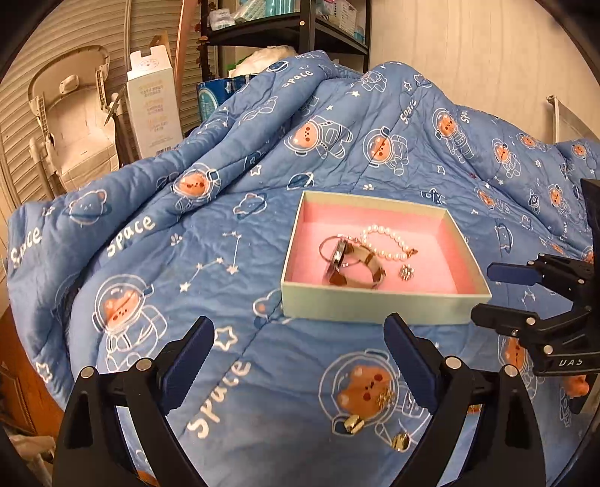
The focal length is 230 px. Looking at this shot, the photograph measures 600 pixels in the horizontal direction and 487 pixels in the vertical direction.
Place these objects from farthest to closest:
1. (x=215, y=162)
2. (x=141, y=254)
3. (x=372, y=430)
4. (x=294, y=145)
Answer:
1. (x=294, y=145)
2. (x=215, y=162)
3. (x=141, y=254)
4. (x=372, y=430)

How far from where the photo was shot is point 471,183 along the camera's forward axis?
409 millimetres

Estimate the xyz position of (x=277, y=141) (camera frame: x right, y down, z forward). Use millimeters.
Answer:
(-38, -192, 366)

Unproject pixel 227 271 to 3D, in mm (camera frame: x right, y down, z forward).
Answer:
(-76, 20, 233)

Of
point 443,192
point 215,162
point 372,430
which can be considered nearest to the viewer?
point 372,430

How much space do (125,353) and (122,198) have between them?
0.184 metres

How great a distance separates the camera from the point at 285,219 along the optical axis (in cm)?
30.9

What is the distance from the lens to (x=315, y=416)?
0.446 ft

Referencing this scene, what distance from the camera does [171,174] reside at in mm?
283

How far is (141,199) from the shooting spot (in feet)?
0.803

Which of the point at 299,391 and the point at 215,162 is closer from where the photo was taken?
the point at 299,391

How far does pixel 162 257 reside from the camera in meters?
0.231

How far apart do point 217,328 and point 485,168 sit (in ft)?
2.028

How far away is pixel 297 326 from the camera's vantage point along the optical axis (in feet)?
0.641

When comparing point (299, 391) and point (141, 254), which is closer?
point (299, 391)

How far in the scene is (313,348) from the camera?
0.179 m

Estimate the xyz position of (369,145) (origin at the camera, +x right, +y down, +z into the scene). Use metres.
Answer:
(0.128, -0.194, 0.372)

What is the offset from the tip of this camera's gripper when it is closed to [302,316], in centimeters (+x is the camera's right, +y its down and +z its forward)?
(0.3, 2.3, 7.0)

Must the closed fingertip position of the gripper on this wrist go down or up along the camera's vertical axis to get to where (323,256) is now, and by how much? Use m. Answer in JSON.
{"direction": "up", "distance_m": 0.030}

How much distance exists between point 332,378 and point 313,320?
0.057 meters

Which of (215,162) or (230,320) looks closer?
(230,320)

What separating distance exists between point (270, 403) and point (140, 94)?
599mm

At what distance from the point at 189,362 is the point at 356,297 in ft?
0.427

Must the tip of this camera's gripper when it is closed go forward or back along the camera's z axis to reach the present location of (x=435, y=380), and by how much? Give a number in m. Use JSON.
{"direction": "back", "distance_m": 0.071}

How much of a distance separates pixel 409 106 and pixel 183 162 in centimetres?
43.4

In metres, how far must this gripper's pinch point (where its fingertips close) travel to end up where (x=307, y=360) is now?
0.066

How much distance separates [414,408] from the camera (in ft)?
0.443
